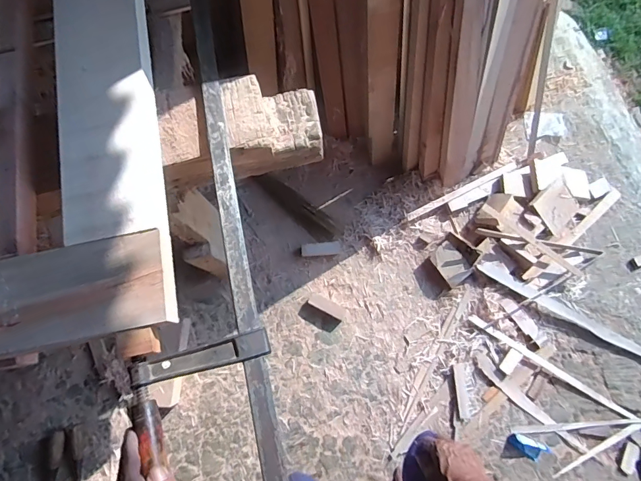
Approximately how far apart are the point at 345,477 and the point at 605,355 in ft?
2.67

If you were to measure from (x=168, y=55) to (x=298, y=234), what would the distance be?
0.63m

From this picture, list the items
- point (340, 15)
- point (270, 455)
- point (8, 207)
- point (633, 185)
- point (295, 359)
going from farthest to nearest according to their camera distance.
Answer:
point (633, 185) → point (295, 359) → point (340, 15) → point (8, 207) → point (270, 455)

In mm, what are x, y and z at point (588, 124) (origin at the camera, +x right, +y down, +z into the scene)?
(904, -389, 1352)

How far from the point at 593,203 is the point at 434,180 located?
0.52m

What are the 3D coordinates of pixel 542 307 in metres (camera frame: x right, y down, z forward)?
(0.655, 0.197, 1.184)

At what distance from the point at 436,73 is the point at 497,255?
1.850 ft

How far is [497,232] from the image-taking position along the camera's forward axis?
117.5cm

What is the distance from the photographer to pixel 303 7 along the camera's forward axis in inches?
39.58

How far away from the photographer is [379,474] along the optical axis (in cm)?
108.6

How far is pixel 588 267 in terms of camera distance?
1.21 m

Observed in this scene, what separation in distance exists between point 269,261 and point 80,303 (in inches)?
30.96

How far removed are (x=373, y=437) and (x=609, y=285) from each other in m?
0.83

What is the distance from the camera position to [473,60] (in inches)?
35.80

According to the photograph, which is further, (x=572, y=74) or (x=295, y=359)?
(x=572, y=74)

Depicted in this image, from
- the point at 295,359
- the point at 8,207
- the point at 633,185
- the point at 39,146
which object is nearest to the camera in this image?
the point at 8,207

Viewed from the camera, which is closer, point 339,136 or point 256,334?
point 256,334

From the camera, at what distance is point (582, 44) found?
1496 millimetres

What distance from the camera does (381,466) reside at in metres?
1.09

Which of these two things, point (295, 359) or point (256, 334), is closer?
point (256, 334)

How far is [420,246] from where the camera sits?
4.107ft

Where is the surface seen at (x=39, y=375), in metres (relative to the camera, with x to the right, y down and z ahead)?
(-0.816, 0.391, 1.179)

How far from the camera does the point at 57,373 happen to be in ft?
3.88
